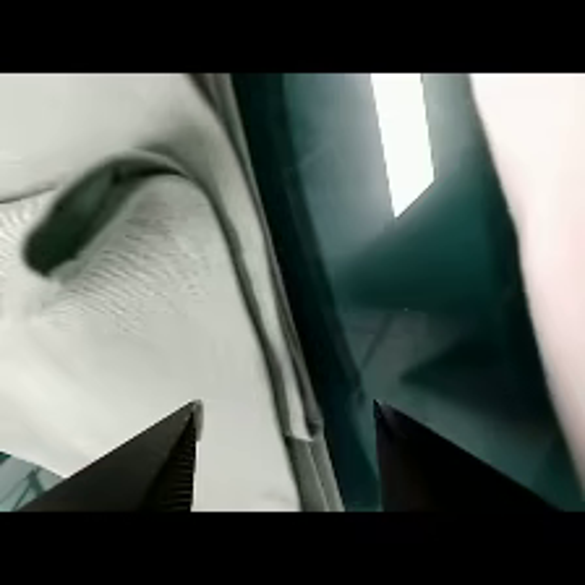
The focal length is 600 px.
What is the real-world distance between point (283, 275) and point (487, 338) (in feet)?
0.196

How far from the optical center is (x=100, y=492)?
4.43 inches

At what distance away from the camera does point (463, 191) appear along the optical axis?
5.32 inches

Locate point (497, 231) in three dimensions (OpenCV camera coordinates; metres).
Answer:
(0.055, -0.021, 0.137)

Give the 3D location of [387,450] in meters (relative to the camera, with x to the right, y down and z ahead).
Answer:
(0.033, 0.031, 0.147)

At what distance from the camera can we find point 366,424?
0.191 metres

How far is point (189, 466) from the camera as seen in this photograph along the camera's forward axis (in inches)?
6.08

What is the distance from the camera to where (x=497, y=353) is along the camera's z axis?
153mm

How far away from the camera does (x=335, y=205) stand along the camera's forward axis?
0.518 ft

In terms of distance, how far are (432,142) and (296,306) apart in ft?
0.211

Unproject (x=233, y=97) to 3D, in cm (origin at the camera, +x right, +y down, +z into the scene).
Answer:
(-0.5, -5.9, 15.6)

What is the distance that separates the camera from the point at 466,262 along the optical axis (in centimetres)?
14.3

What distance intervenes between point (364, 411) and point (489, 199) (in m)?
0.080

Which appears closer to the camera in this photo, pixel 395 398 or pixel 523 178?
pixel 523 178

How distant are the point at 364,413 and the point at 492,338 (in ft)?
0.170

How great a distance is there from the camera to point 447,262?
0.145 metres

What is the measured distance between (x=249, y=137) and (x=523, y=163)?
0.070 metres

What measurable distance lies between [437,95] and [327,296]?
0.206ft

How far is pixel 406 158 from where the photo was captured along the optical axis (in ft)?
0.459
